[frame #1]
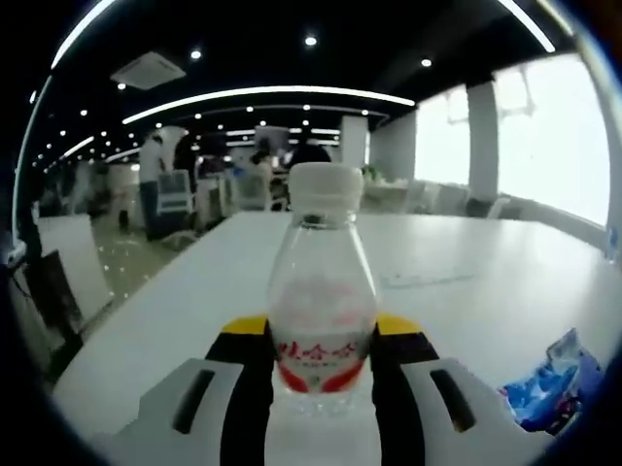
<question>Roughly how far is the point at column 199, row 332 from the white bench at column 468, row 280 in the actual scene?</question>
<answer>Approximately 0.47 metres.</answer>
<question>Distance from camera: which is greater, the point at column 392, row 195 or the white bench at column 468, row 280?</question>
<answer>The point at column 392, row 195.</answer>
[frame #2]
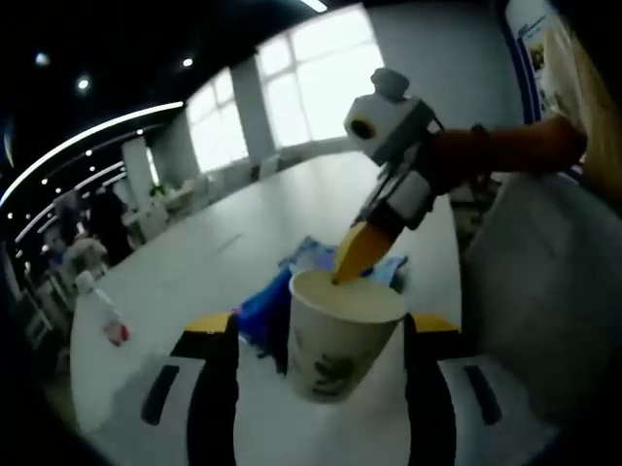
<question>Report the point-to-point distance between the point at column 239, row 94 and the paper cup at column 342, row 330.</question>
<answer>Approximately 3.60 metres.</answer>
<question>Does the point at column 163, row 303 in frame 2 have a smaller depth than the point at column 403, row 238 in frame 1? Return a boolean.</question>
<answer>True</answer>
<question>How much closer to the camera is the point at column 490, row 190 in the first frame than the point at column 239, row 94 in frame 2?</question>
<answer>0.58 metres.</answer>
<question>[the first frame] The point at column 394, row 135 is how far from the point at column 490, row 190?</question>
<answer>Approximately 3.45 metres.</answer>
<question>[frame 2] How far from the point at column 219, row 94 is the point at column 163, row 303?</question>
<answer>Approximately 3.90 metres.</answer>
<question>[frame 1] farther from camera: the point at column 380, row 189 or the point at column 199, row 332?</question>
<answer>The point at column 380, row 189.</answer>
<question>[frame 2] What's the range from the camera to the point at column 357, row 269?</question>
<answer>Approximately 0.14 metres.</answer>
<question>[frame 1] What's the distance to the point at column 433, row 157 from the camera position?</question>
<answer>Approximately 3.42 metres.</answer>
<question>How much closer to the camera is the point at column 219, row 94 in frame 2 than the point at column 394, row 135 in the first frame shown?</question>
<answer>2.03 metres.</answer>
